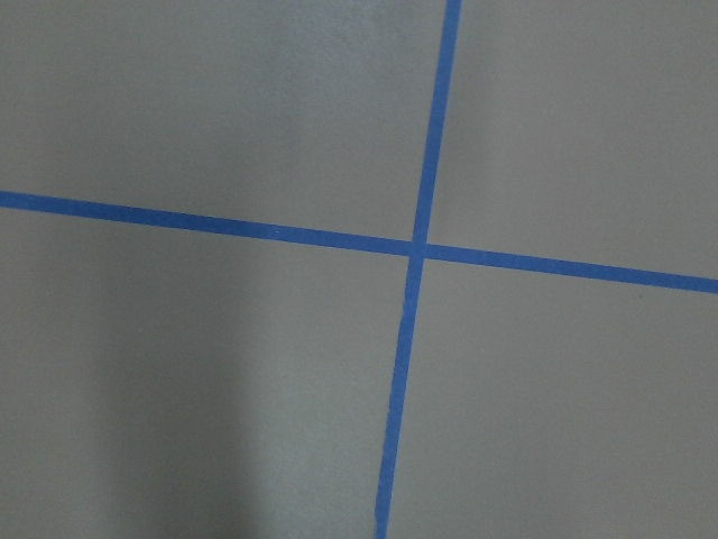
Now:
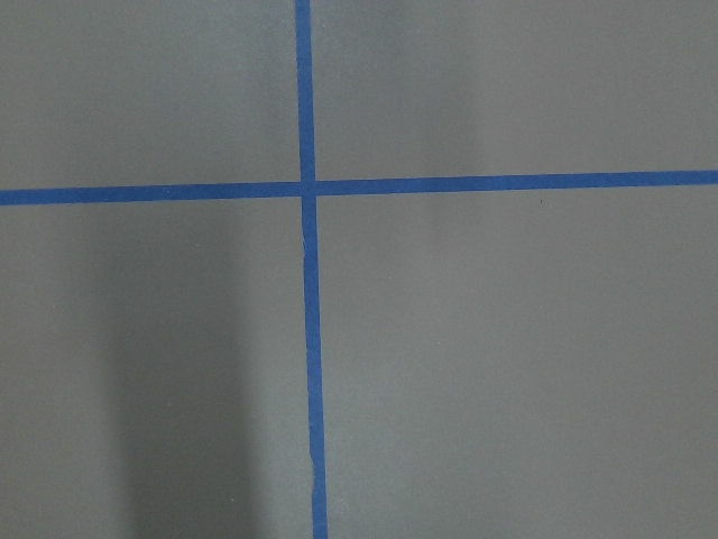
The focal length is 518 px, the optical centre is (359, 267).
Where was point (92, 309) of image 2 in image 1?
[179, 339]
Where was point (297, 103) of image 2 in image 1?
[420, 162]
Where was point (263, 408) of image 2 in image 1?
[336, 462]
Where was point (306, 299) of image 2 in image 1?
[397, 359]
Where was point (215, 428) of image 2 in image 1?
[285, 476]
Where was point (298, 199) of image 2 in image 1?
[405, 258]
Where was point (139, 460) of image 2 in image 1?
[202, 499]
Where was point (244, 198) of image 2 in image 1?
[351, 249]
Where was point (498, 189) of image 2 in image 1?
[601, 278]
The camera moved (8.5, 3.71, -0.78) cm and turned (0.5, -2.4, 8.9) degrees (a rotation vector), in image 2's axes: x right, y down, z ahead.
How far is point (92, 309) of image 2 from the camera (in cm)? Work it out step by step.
Same point in image 1: (179, 339)
Lens distortion: small
With the camera's turn undone = (179, 339) rotated by (-0.5, 2.4, -8.9) degrees = (216, 368)
Parallax in x = 216 - 92 = 124 px
Pixels from centre = 216 - 359 = -143 px
Depth = (focal length * move right - pixels from centre * move ahead) / parallax = (518 * 8.5 - (-143) * (-0.78)) / 124 = (4403 - 111.54) / 124 = 4291.46 / 124 = 34.6 cm
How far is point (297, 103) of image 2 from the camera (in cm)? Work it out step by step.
Same point in image 1: (420, 162)
Lens distortion: small
With the camera's turn undone = (420, 162) rotated by (-0.5, 2.4, -8.9) degrees = (425, 156)
Parallax in x = 425 - 297 = 128 px
Pixels from centre = 425 - 359 = 66 px
Depth = (focal length * move right - pixels from centre * move ahead) / parallax = (518 * 8.5 - 66 * (-0.78)) / 128 = (4403 - (-51.48)) / 128 = 4454.48 / 128 = 34.8 cm
